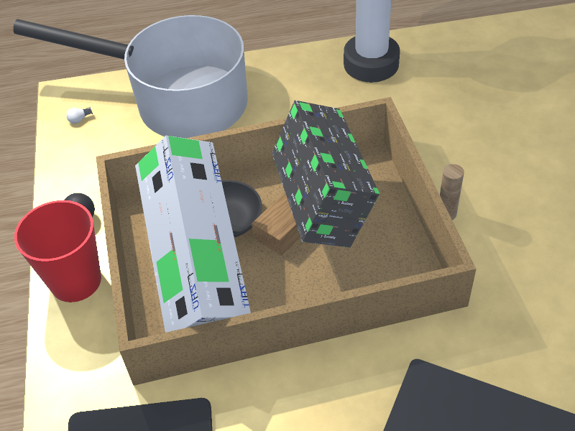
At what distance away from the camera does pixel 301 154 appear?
38.05 inches

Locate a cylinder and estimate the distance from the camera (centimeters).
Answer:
(451, 187), 98.9 centimeters

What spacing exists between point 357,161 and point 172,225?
0.230 metres

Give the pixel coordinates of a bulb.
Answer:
(77,114)

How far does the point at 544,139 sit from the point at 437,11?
5.106ft

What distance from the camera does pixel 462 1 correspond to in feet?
8.531

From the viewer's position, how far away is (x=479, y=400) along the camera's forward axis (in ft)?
2.822

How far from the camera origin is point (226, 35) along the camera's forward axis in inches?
46.87

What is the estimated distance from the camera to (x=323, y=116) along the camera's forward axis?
1.002 metres

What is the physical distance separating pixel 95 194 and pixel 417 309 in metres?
0.468

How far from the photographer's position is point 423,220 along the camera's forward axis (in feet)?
3.347

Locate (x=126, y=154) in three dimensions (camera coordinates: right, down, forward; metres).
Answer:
(-0.208, -0.080, 1.039)

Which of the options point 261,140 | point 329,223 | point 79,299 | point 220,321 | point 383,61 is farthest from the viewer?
point 383,61

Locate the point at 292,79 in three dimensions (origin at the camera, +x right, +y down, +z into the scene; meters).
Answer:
(0.007, -0.209, 1.234)

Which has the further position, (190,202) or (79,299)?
(79,299)

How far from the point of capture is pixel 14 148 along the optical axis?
225.9cm

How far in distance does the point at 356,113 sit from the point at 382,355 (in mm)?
340

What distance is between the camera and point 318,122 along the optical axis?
98.5 cm

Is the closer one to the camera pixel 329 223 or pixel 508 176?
pixel 329 223
